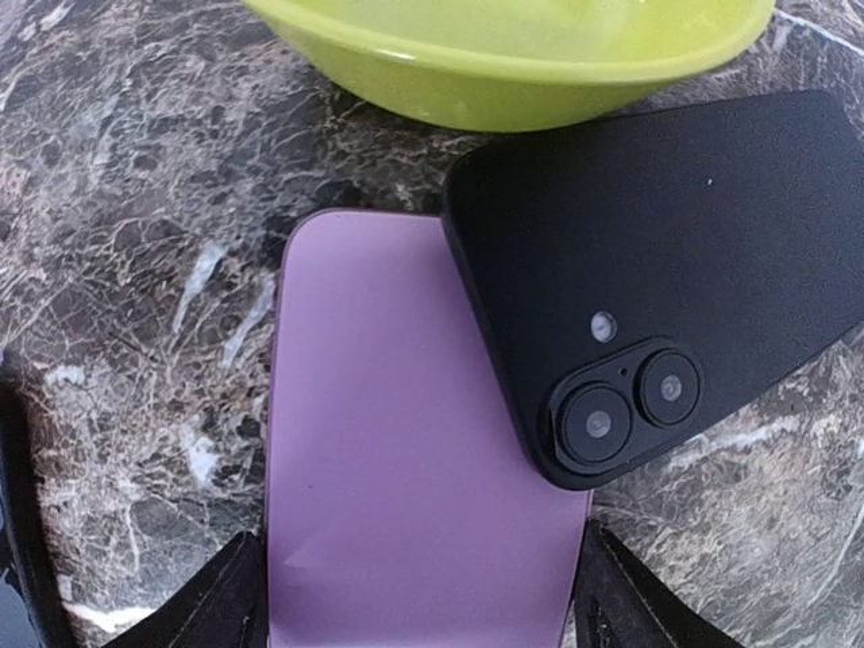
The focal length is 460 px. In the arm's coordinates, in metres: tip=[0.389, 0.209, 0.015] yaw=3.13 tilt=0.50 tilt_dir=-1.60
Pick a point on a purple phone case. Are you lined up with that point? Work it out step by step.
Purple phone case: at (419, 532)
Spot straight below the gripper: (421, 560)
Offset right in the picture ≈ 0.000 m
Offset up in the picture ≈ 0.009 m
Picture right, in the arm's axes = (cos(yaw), sin(yaw)) = (cos(3.13), sin(3.13)) = (-1.000, 0.012)
Picture up, in the arm's axes = (-sin(yaw), cos(yaw)) = (-0.012, -1.000)
Move = offset right × picture right + offset up × picture up = 0.000 × (-1.000, 0.012) + 0.009 × (-0.012, -1.000) = (0.000, -0.009) m
Goal = tip + move = (0.389, 0.209) + (0.000, -0.009) = (0.389, 0.200) m
Distance to move = √(0.000² + (-0.009)²) = 0.009 m
Lined up (within 0.02 m)? 0.009 < 0.02, so yes
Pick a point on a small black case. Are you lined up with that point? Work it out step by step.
Small black case: at (699, 228)
Spot straight below the gripper: (421, 560)
Offset right in the picture ≈ 0.063 m
Offset up in the picture ≈ 0.073 m
Picture right, in the arm's axes = (cos(yaw), sin(yaw)) = (cos(3.13), sin(3.13)) = (-1.000, 0.012)
Picture up, in the arm's axes = (-sin(yaw), cos(yaw)) = (-0.012, -1.000)
Move = offset right × picture right + offset up × picture up = 0.063 × (-1.000, 0.012) + 0.073 × (-0.012, -1.000) = (-0.064, -0.072) m
Goal = tip + move = (0.389, 0.209) + (-0.064, -0.072) = (0.325, 0.137) m
Distance to move = √((-0.064)² + (-0.072)²) = 0.096 m
Lined up (within 0.02 m)? 0.096 ≥ 0.02, so no
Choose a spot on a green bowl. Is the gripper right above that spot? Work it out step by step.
Green bowl: at (502, 66)
Spot straight below the gripper: (421, 560)
Offset right in the picture ≈ 0.010 m
Offset up in the picture ≈ 0.080 m
Picture right, in the arm's axes = (cos(yaw), sin(yaw)) = (cos(3.13), sin(3.13)) = (-1.000, 0.012)
Picture up, in the arm's axes = (-sin(yaw), cos(yaw)) = (-0.012, -1.000)
Move = offset right × picture right + offset up × picture up = 0.010 × (-1.000, 0.012) + 0.080 × (-0.012, -1.000) = (-0.011, -0.080) m
Goal = tip + move = (0.389, 0.209) + (-0.011, -0.080) = (0.378, 0.129) m
Distance to move = √((-0.011)² + (-0.080)²) = 0.081 m
Lined up (within 0.02 m)? 0.081 ≥ 0.02, so no
